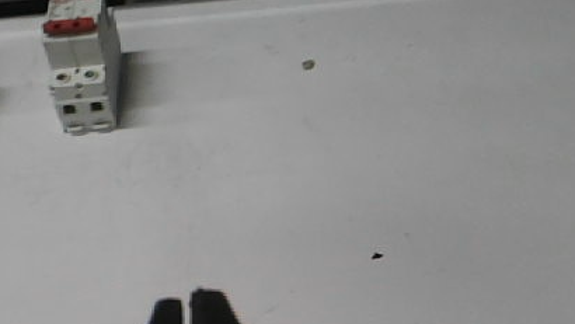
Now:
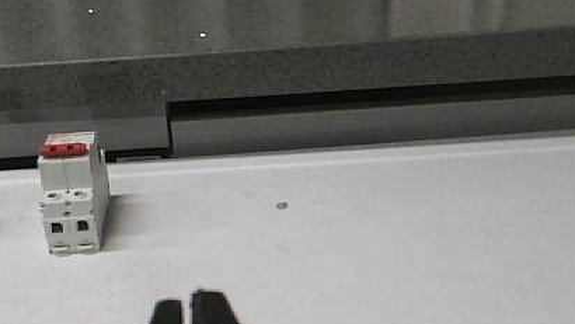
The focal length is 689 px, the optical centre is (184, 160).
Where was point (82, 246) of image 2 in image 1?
[97, 125]
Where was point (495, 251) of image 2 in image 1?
[539, 124]
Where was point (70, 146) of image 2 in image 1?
[76, 22]
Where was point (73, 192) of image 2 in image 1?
[83, 72]
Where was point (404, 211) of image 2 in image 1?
[443, 69]
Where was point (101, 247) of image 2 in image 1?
[118, 123]
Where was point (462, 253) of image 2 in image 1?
[503, 126]
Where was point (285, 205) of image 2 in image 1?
[312, 64]
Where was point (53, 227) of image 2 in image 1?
[66, 109]
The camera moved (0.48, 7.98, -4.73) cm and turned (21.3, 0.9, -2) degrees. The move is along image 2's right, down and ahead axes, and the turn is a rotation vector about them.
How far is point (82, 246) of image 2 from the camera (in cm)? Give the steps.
Match in image 1: (97, 125)
Lens distortion: small
Without the rotation = (97, 125) rotated by (-21.3, -0.9, 2) degrees = (78, 386)
Disparity in y = 386 - 246 = 140 px
Pixels from centre = 386 - 160 = 226 px
Depth = (focal length × move down - pixels from centre × move ahead) / disparity = (689 × 7.98 - 226 × (-4.73)) / 140 = (5498.22 - (-1068.98)) / 140 = 6567.2 / 140 = 46.9 cm
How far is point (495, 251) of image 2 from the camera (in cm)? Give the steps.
Match in image 1: (539, 124)
Lens distortion: small
Without the rotation = (539, 124) rotated by (-21.3, -0.9, 2) degrees = (541, 400)
Disparity in y = 400 - 251 = 149 px
Pixels from centre = 400 - 160 = 240 px
Depth = (focal length × move down - pixels from centre × move ahead) / disparity = (689 × 7.98 - 240 × (-4.73)) / 149 = (5498.22 - (-1135.2)) / 149 = 6633.42 / 149 = 44.5 cm
